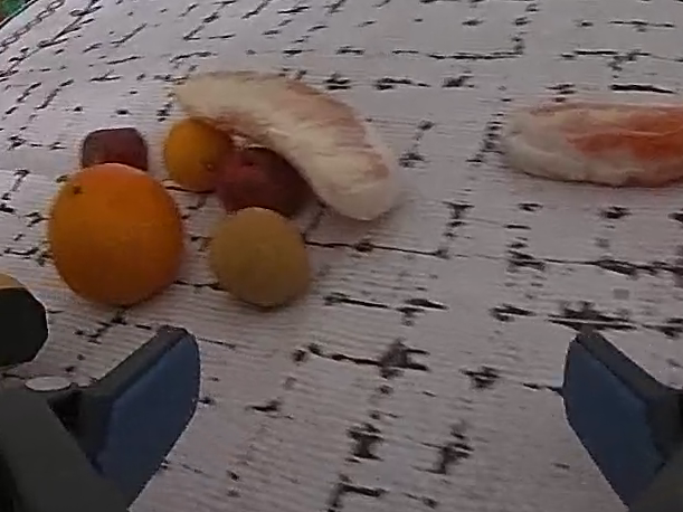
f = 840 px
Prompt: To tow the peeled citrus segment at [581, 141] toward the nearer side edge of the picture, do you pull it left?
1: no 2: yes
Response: 1

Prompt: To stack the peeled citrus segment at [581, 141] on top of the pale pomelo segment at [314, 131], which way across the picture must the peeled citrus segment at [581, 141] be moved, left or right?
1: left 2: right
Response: 1

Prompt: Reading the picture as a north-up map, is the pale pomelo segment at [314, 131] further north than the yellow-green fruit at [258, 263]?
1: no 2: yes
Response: 2

